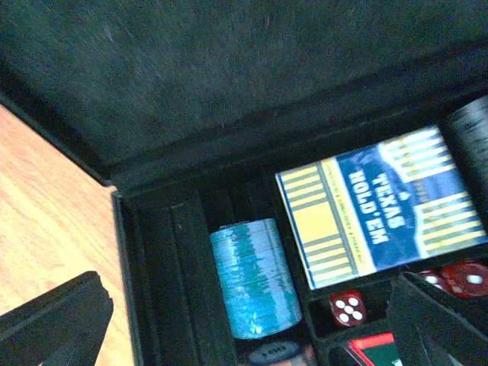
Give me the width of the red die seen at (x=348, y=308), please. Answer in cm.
1.7 centimeters.
